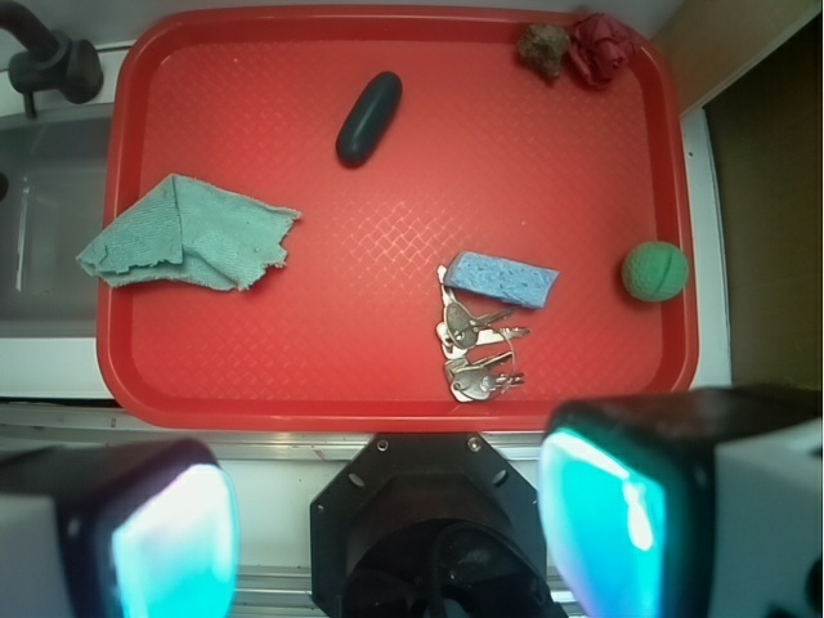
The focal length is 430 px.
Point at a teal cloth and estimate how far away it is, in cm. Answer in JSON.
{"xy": [187, 236], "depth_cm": 27.5}
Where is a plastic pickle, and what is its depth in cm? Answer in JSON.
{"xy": [370, 116], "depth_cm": 27.8}
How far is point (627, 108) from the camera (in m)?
0.297
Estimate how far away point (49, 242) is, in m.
0.294
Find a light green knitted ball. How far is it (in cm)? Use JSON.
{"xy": [654, 269], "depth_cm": 26.1}
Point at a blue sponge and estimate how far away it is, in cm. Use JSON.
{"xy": [501, 276], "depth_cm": 27.0}
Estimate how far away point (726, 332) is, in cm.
29.3
